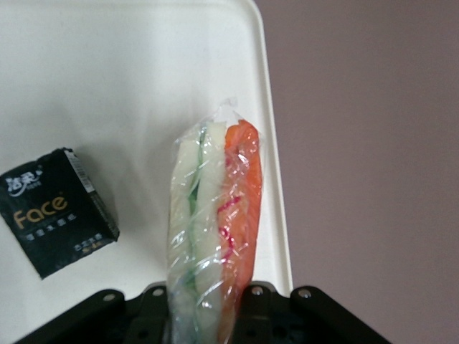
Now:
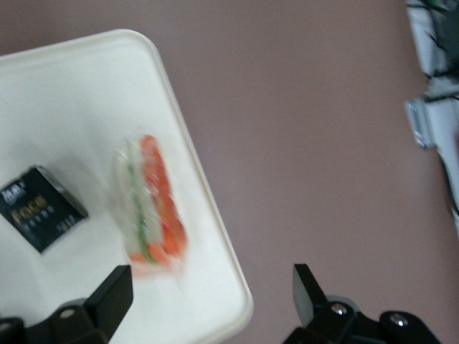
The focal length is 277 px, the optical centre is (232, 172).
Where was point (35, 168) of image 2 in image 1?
[64, 152]
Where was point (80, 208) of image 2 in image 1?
[112, 223]
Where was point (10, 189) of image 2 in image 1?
[20, 177]
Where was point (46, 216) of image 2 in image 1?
[62, 226]
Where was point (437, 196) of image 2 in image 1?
out of view
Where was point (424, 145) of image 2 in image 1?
out of view
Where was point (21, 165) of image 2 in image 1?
[43, 142]
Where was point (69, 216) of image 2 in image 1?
[96, 235]
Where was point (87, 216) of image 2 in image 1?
[118, 235]
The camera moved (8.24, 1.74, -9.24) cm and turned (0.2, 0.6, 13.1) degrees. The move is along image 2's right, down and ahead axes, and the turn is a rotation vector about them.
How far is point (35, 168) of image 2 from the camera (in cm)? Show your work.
Match in image 1: (64, 152)
Lens distortion: small
With the camera's turn undone = (64, 152) rotated by (-0.2, -0.6, -13.1) degrees = (60, 192)
Parallax in x = 60 − 35 = 25 px
Pixels from centre = 60 − 232 = -172 px
Depth = (focal length × move right − pixels from centre × move ahead) / parallax = (277 × 8.24 − (-172) × (-9.24)) / 25 = (2282.48 − 1589.28) / 25 = 693.2 / 25 = 27.7 cm
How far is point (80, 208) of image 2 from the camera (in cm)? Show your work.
Match in image 1: (112, 223)
Lens distortion: small
With the camera's turn undone = (112, 223) rotated by (-0.2, -0.6, -13.1) degrees = (123, 251)
Parallax in x = 123 − 80 = 43 px
Pixels from centre = 123 − 232 = -109 px
Depth = (focal length × move right − pixels from centre × move ahead) / parallax = (277 × 8.24 − (-109) × (-9.24)) / 43 = (2282.48 − 1007.16) / 43 = 1275.32 / 43 = 29.7 cm
